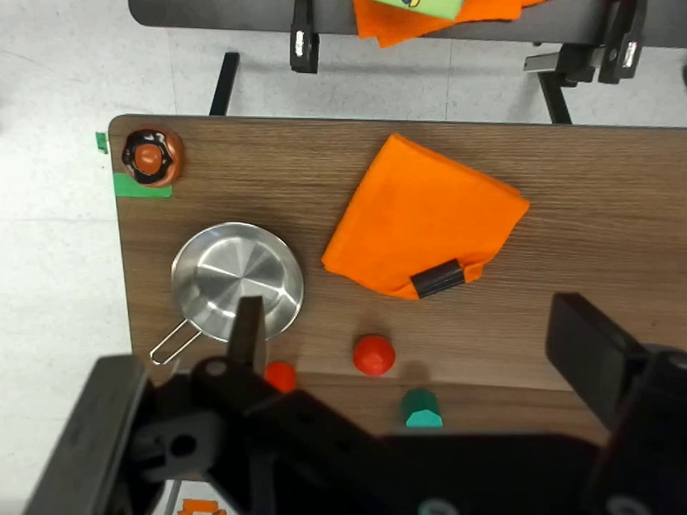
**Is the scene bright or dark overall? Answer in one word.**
Bright

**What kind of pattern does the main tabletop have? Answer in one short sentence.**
It has a brown wood-grain pattern.

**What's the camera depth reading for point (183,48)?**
113.8 centimetres

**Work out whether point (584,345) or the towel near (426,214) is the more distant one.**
the towel near (426,214)

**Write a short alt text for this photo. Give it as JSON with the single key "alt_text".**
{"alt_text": "Overhead view of a table with a metal pan, an orange cloth and a few small colorful objects, with black gripper parts in the foreground."}

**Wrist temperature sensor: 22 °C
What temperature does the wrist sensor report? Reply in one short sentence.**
The wrist sensor reports 22 °C.

